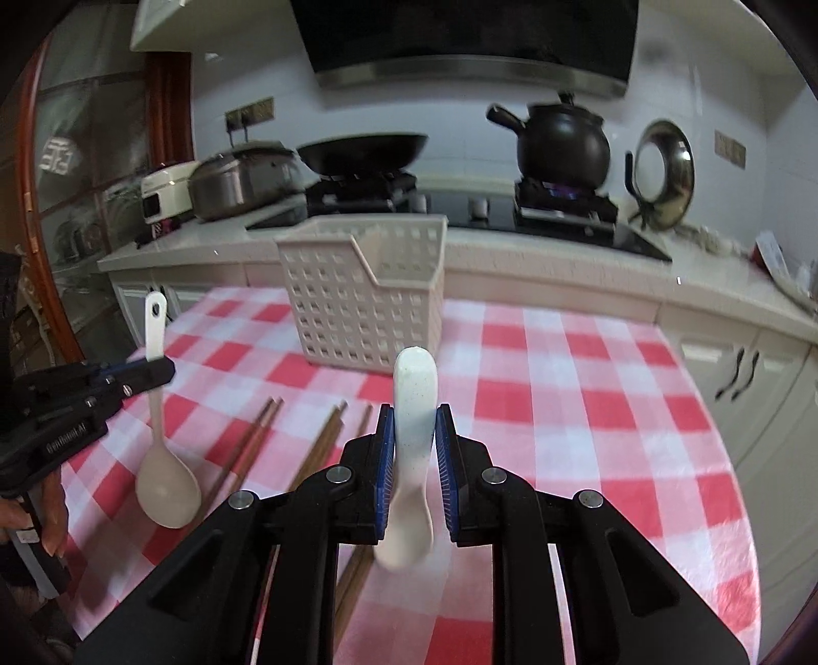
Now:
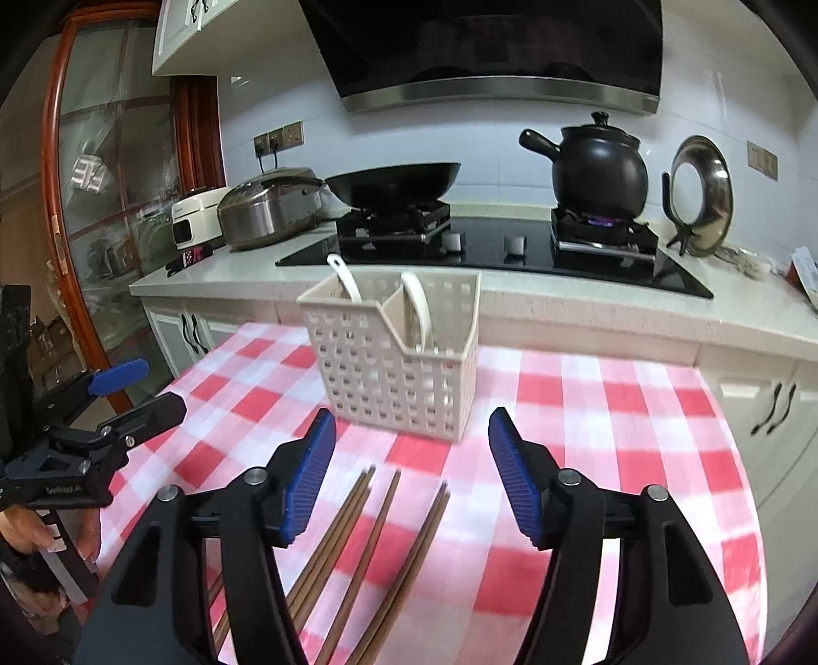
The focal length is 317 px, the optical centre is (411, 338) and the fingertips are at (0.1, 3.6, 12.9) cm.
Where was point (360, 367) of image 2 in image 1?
[332, 304]
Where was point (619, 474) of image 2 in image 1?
[586, 410]
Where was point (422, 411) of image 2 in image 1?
[391, 346]
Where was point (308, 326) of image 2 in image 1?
[284, 268]
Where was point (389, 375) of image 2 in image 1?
[360, 310]
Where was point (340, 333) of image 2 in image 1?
[314, 270]
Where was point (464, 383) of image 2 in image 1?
[432, 318]
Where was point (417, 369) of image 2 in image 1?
[387, 301]
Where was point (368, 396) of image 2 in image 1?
[339, 334]
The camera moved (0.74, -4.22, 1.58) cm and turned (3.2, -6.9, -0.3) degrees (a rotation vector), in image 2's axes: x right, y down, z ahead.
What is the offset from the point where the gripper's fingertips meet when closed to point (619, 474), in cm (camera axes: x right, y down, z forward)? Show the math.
In image 1: (586, 410)
Lens distortion: too large to triangulate
Estimated depth ≈ 22.8 cm
Right of the camera ≈ 19.5 cm
Down from the camera ≈ 12.7 cm
Offset = (right, down, depth) - fingertips = (19.5, 12.7, 22.8) - (0.1, 3.6, 12.9) = (19.4, 9.1, 9.9) cm
Between the fingers? no
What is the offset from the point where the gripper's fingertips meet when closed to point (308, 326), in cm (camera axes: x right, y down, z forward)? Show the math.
In image 1: (284, 268)
Lens distortion: too large to triangulate
Estimated depth ≈ 27.7 cm
Right of the camera ≈ -9.4 cm
Down from the camera ≈ -1.1 cm
Offset = (right, down, depth) - fingertips = (-9.4, -1.1, 27.7) - (0.1, 3.6, 12.9) = (-9.5, -4.7, 14.8) cm
Between the fingers? no
